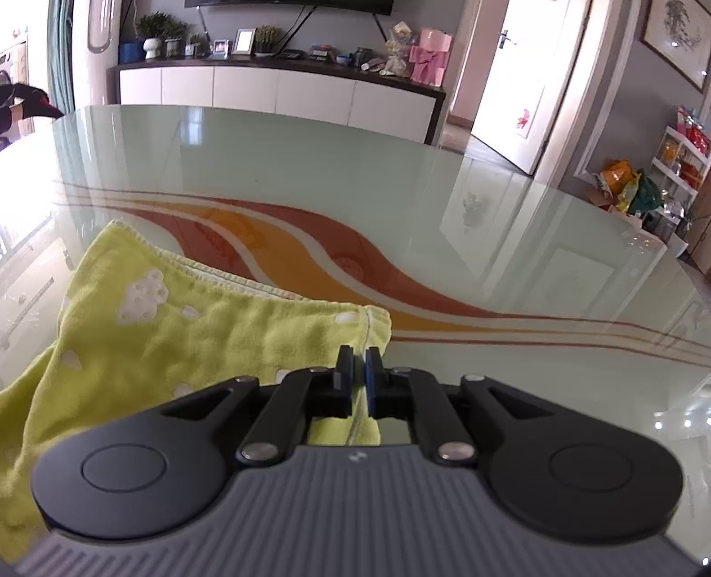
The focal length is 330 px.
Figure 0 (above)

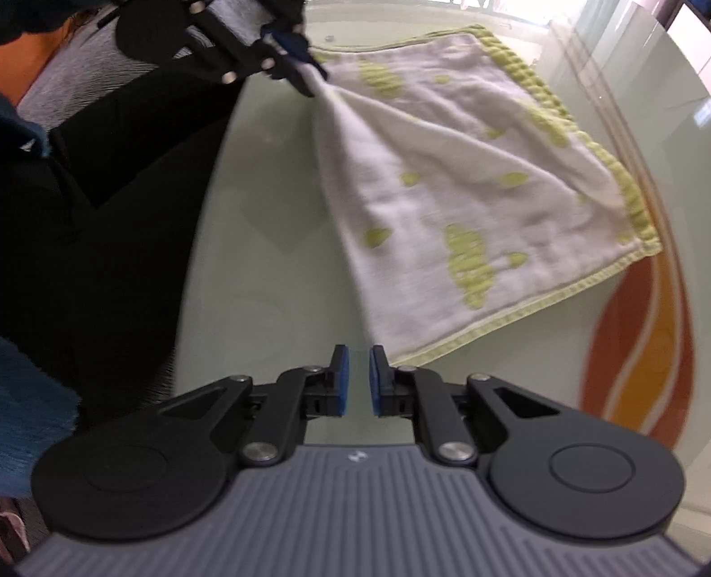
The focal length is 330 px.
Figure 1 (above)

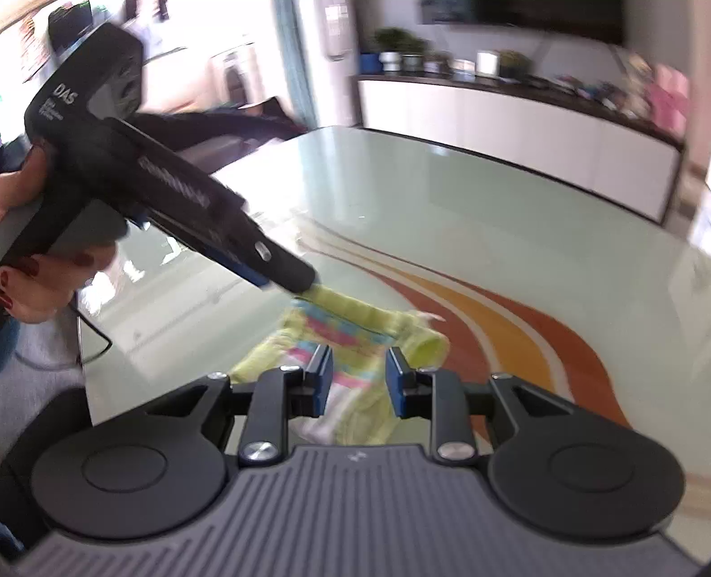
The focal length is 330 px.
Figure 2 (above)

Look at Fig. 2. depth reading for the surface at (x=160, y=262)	425 mm
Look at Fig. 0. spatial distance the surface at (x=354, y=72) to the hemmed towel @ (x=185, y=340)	1576 mm
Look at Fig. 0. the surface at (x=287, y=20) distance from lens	1421 mm
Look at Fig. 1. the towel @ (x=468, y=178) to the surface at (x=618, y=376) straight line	172 mm
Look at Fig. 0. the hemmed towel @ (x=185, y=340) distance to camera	153 mm
